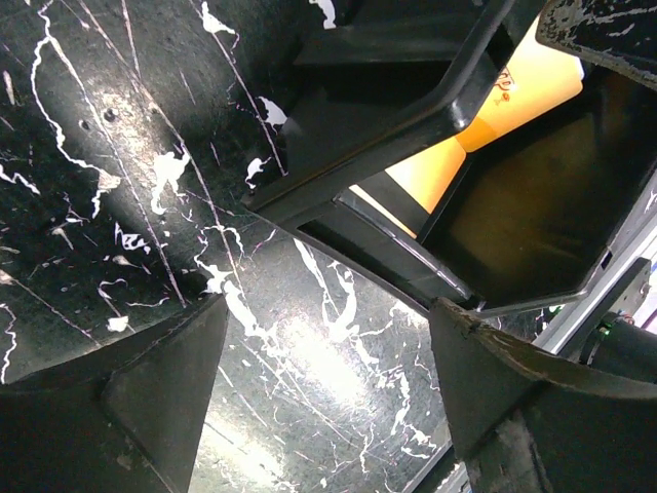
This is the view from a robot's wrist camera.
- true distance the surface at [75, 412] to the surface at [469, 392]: 8.8 centimeters
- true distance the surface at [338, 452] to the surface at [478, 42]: 22.4 centimeters
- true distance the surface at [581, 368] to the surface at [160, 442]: 9.5 centimeters
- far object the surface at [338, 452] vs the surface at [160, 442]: The surface at [338, 452]
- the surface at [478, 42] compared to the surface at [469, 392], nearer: The surface at [478, 42]
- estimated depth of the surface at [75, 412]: 6.1 centimeters
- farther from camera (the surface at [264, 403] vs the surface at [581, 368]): The surface at [264, 403]
